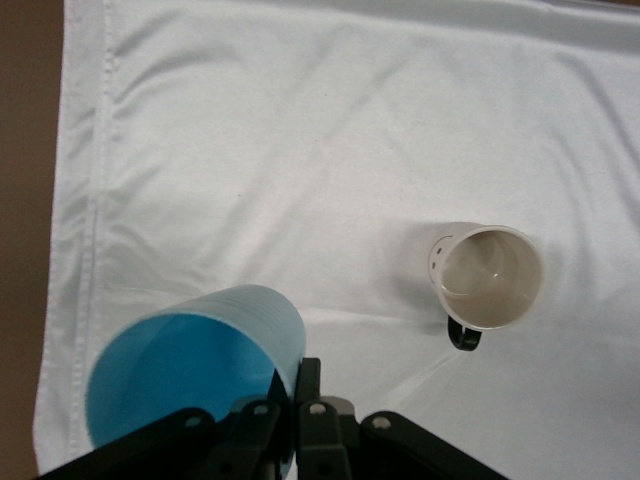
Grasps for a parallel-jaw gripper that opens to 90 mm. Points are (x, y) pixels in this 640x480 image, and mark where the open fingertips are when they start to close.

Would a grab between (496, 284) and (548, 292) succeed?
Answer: Yes

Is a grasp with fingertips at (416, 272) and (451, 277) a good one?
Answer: Yes

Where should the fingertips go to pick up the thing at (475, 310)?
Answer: [[496, 272], [554, 284]]

